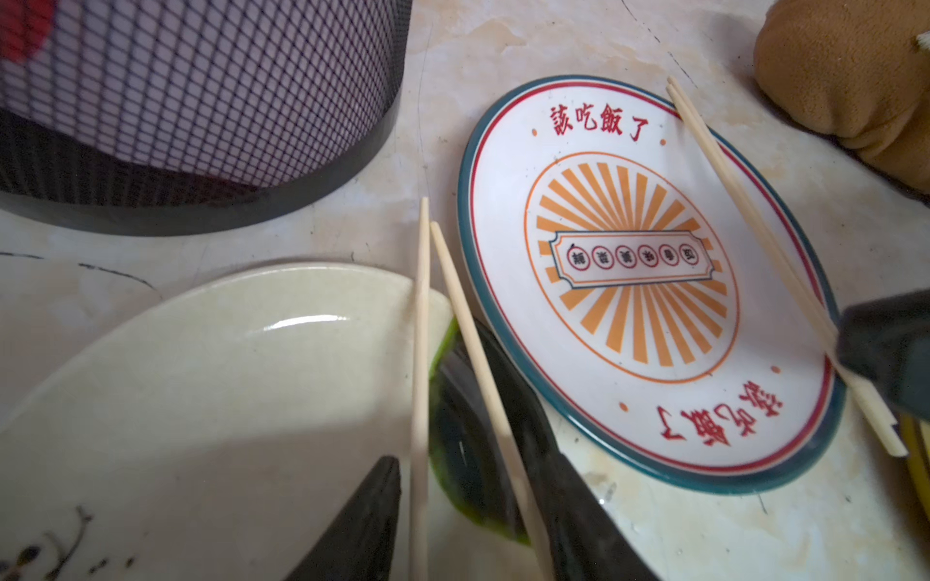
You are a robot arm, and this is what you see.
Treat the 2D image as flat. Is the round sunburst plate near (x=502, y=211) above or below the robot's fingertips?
above

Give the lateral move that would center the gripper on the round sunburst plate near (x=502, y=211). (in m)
right: 0.015

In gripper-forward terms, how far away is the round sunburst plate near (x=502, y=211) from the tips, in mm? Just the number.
89

